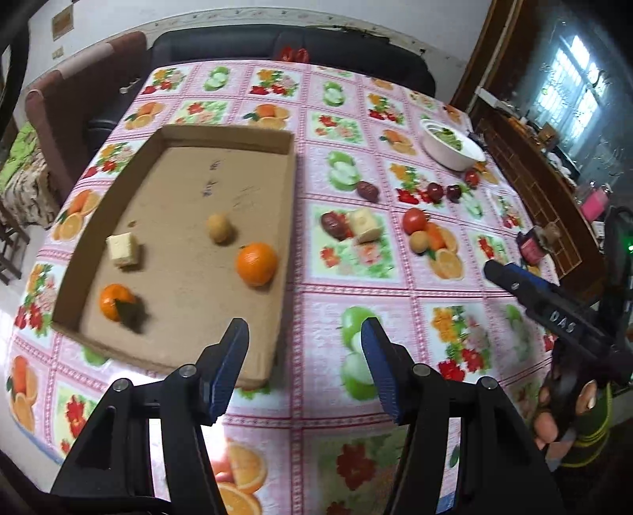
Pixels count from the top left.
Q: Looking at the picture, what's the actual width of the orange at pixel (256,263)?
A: 3.5 cm
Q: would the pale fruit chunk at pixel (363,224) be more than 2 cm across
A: yes
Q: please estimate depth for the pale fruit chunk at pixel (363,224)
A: 24.9 cm
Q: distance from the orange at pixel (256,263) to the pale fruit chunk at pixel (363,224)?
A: 12.3 cm
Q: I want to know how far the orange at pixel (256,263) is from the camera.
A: 19.2 cm
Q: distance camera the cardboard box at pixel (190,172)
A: 27.6 cm
